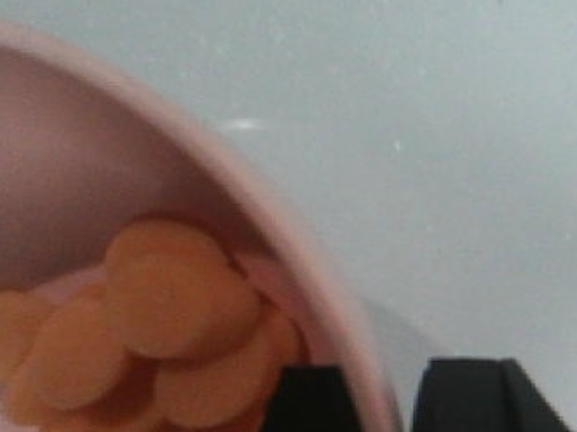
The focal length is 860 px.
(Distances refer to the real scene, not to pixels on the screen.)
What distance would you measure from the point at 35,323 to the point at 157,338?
28 millimetres

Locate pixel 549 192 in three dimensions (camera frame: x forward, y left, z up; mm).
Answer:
(167, -52, 5)

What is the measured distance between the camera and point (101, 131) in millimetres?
136

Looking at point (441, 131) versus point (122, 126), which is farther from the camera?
point (441, 131)

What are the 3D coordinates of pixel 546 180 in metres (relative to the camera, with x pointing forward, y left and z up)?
(0.167, -0.051, 0.007)

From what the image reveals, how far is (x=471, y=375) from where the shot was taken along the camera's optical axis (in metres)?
0.108

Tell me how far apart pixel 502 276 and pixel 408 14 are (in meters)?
0.056

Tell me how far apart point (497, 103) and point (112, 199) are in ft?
0.253

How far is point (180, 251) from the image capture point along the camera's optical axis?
0.139 metres

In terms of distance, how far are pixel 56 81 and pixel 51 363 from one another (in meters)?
0.046

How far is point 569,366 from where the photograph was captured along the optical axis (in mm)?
167

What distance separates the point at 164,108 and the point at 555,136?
79 mm

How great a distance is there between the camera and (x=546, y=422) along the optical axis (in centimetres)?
9.3

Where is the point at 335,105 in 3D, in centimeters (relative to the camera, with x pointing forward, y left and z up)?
(17.6, -1.0, 2.3)

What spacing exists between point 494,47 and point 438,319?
2.21 inches

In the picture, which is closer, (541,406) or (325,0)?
(541,406)

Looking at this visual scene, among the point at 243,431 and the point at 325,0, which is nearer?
the point at 243,431

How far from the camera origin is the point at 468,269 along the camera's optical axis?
0.171m

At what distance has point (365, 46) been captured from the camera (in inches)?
6.87

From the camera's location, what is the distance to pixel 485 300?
17.1 cm

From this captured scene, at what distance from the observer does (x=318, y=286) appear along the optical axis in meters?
0.162

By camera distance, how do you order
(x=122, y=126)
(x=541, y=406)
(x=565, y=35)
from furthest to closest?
1. (x=565, y=35)
2. (x=122, y=126)
3. (x=541, y=406)

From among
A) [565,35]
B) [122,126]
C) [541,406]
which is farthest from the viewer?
[565,35]
